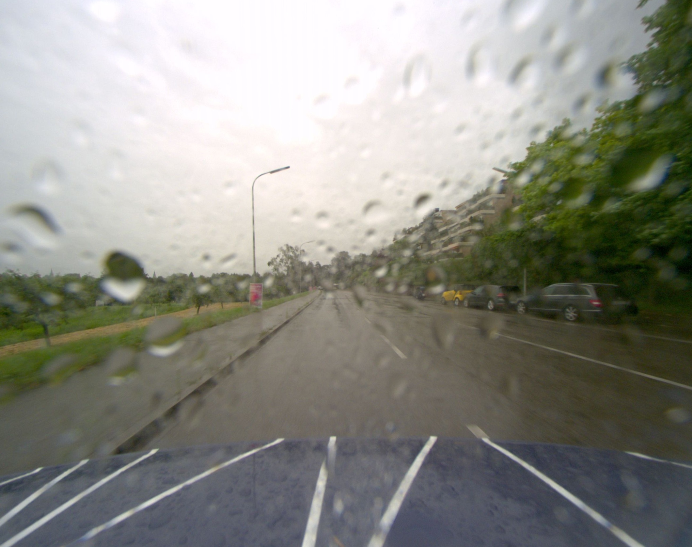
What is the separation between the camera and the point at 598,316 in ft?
35.0

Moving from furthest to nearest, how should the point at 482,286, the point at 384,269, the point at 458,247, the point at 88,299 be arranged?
the point at 384,269, the point at 458,247, the point at 482,286, the point at 88,299

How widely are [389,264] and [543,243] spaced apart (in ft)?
127

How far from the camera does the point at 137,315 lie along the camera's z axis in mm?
44466

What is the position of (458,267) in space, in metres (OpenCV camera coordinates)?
(10.19, -0.51, 27.61)

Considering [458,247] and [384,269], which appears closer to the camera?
[458,247]

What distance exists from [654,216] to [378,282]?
56291mm

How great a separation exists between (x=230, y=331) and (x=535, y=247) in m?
18.7

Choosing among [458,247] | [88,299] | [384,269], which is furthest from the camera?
[384,269]

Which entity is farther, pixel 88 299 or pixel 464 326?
pixel 88 299

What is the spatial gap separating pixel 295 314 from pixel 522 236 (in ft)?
50.3

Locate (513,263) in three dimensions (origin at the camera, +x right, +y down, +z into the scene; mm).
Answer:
(11159, -600, 20465)

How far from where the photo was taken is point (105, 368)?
547 cm

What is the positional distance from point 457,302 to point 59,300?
83.1 feet

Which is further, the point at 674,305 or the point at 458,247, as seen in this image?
the point at 458,247

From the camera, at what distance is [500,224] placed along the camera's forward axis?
26.3 metres

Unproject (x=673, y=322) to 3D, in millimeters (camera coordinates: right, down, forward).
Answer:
(11884, 1802, 11258)

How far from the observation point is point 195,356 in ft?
21.9

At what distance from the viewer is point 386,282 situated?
190ft

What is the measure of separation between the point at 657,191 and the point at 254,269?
17.6 meters

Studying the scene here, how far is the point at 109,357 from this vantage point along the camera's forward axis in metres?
5.69

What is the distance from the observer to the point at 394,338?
8.94 m

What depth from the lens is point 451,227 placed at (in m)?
65.8
